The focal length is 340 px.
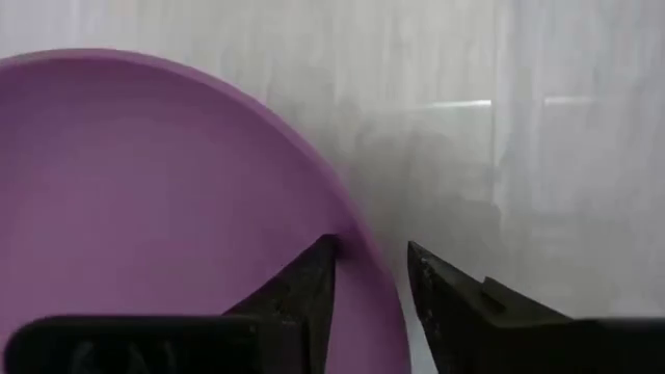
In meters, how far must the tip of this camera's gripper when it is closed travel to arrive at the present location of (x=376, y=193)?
0.021

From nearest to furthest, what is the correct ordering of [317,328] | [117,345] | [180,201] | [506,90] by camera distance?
[117,345]
[317,328]
[506,90]
[180,201]

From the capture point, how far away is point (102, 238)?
0.467 ft

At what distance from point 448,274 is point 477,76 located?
6.9 cm

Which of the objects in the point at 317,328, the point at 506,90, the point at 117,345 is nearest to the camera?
the point at 117,345

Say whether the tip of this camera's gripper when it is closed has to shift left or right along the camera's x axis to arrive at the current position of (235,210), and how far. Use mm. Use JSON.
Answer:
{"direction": "left", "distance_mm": 49}

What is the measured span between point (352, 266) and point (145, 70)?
3.95 inches

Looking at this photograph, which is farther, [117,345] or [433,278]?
[433,278]

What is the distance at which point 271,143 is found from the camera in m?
0.118

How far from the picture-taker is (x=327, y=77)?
122 millimetres

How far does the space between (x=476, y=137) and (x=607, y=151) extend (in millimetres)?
39

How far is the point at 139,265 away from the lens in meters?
0.141

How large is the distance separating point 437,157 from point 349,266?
48 mm

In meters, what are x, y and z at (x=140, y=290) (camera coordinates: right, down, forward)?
(-0.083, 0.044, 0.143)

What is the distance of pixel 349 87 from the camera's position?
0.120m

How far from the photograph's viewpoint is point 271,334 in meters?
0.042

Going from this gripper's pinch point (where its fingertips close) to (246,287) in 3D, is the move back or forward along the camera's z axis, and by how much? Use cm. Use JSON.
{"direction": "forward", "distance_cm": 2.4}

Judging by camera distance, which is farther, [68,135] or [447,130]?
[68,135]

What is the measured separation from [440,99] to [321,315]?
8.0cm

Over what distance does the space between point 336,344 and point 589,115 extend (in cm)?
11.2

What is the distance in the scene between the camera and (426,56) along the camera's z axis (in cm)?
11.3

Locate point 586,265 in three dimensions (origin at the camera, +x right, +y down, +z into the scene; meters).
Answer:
(0.081, 0.025, 0.106)

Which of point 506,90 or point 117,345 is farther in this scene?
point 506,90

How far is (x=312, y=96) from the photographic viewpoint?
12.4 cm

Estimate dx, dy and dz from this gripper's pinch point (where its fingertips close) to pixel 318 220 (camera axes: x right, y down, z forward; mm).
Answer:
(-16, -7, 10)

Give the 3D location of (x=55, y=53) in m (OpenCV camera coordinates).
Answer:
(-0.099, -0.048, 0.118)

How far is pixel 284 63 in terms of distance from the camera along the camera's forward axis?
12.5cm
